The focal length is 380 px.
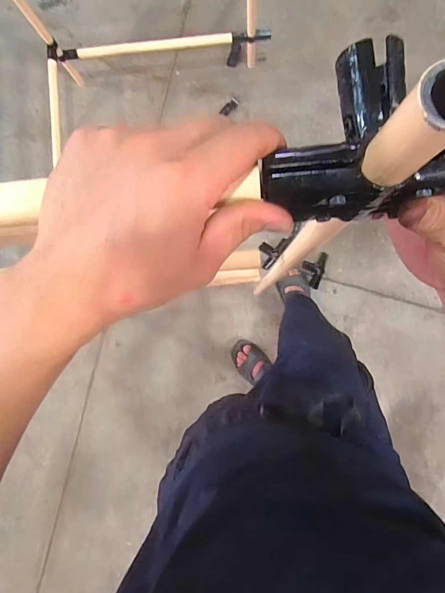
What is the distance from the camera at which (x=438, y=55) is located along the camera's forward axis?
4.626ft

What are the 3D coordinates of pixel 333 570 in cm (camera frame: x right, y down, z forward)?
(7.5, 18.5, 25.2)

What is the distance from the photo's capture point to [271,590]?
0.247 m

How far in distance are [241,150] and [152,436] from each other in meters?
1.307

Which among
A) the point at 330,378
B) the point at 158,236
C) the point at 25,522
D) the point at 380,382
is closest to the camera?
the point at 158,236

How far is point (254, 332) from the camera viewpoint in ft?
4.464

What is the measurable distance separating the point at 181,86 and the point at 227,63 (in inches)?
7.93

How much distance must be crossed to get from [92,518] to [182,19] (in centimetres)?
199.8

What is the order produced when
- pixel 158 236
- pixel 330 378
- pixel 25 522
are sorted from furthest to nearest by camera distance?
pixel 25 522
pixel 330 378
pixel 158 236

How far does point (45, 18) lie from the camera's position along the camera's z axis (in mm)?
1620

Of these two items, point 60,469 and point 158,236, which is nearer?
point 158,236

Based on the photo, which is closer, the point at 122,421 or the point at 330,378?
the point at 330,378

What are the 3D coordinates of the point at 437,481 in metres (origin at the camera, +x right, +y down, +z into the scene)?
(0.712, 0.613, 1.244)

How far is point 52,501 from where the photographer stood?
1420 mm

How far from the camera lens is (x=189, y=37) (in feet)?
5.024

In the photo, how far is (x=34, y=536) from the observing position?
143.4 centimetres

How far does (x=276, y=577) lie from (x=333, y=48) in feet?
5.440

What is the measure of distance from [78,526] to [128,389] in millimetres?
545

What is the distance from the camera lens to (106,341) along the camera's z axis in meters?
1.418

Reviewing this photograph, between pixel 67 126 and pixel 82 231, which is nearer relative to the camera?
pixel 82 231

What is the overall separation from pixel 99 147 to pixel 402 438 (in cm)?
142.1

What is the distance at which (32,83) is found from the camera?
5.161ft

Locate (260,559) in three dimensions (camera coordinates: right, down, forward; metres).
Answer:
(0.027, 0.188, 0.269)
